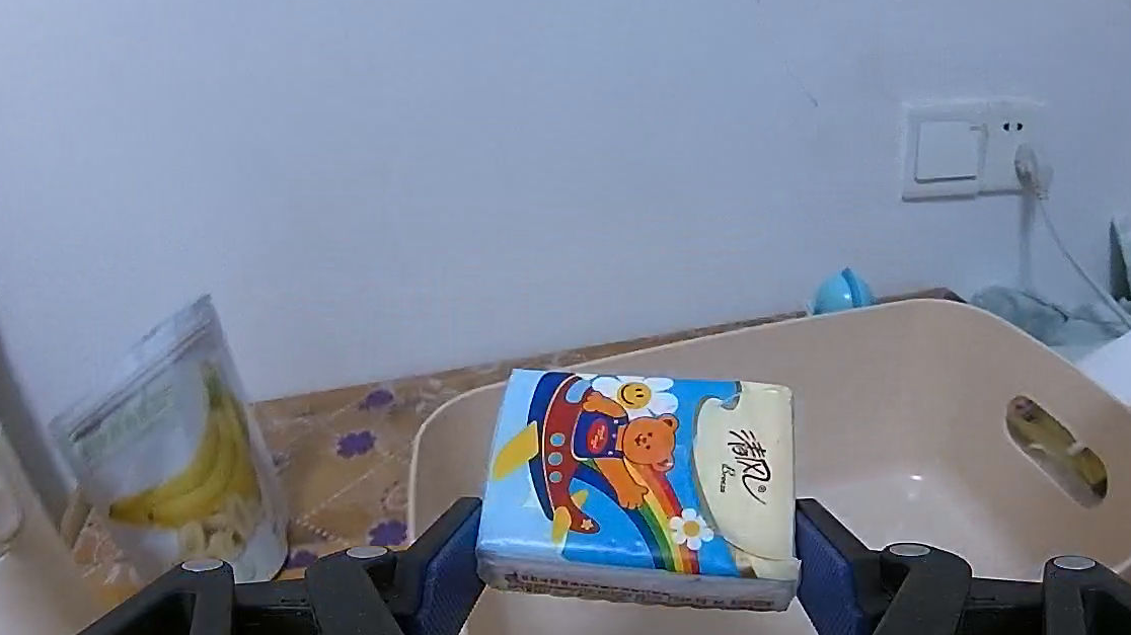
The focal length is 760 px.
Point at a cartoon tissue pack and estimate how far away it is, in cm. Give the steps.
Position in the image: (622, 486)
Opposite edges: (487, 481), (793, 497)
Size in the image = √((793 − 487)² + (497 − 481)²) = 306 px
Physical size ≈ 5.7 cm
Depth = focal length × physical size / size in the image = 760 × 5.7 / 306 = 14.2 cm
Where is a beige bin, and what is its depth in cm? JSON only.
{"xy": [904, 390], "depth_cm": 40.6}
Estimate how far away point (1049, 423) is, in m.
0.34
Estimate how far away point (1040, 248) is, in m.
0.69
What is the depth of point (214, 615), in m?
0.08
